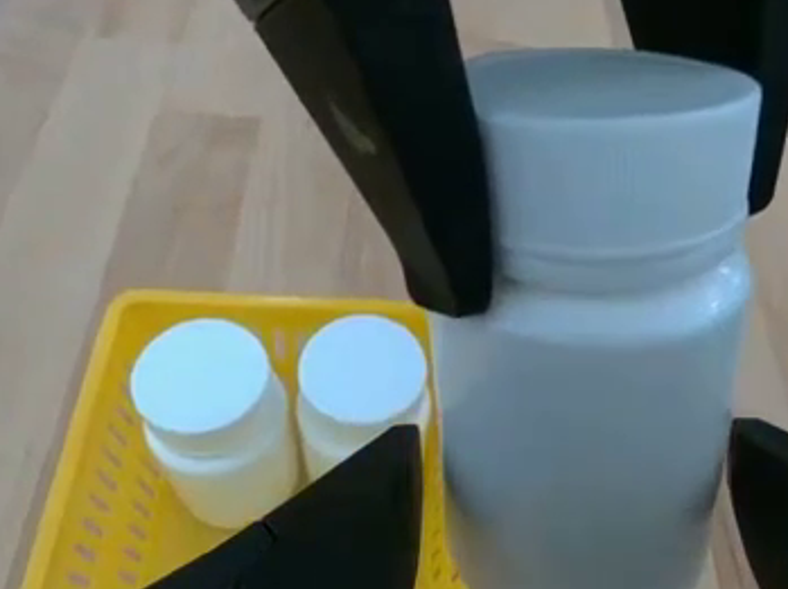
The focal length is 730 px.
**Straight-line distance from the fingertips of the gripper to the basket near (118, 535): greater than 9.4cm?
[1] Yes [2] No**
[1] Yes

**From the camera's view, compared with the white bottle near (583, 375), is the basket near (118, 535) right or left?
[1] right [2] left**
[2] left

**Which is it in the photo: is the white bottle up or down from the basket near (118, 535)?
[1] down [2] up**
[2] up

